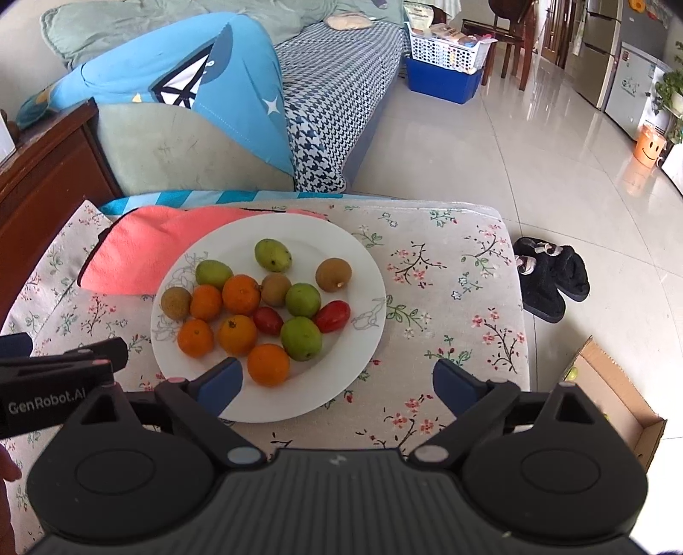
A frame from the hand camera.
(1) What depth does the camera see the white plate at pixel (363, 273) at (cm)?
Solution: 27.4 cm
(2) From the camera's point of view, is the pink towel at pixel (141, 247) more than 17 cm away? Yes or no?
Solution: yes
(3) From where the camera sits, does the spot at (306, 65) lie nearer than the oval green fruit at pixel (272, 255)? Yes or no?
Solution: no
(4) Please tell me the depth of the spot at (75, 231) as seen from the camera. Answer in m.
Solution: 0.338 m
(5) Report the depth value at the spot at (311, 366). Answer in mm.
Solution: 233 mm
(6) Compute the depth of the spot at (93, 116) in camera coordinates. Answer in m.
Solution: 0.330 m
